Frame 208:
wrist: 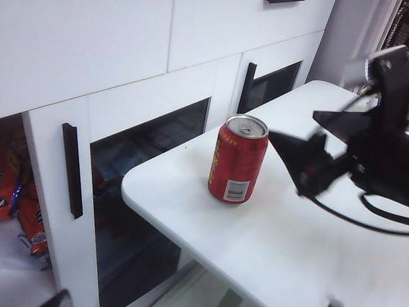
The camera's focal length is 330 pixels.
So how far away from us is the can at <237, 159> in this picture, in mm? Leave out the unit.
401

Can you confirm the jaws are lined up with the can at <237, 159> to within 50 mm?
No

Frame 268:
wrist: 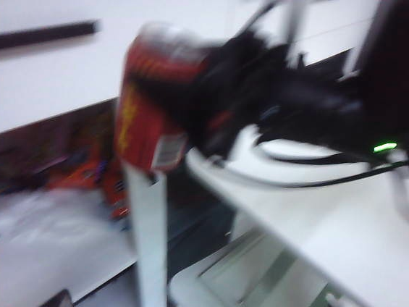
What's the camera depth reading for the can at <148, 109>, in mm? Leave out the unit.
237

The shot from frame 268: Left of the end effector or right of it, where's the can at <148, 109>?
left

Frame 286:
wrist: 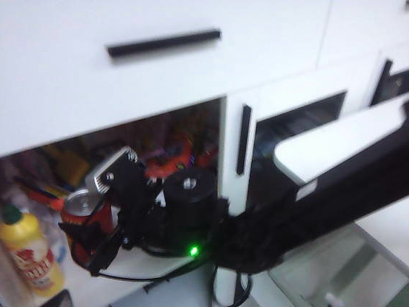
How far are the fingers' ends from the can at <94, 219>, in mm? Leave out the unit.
374

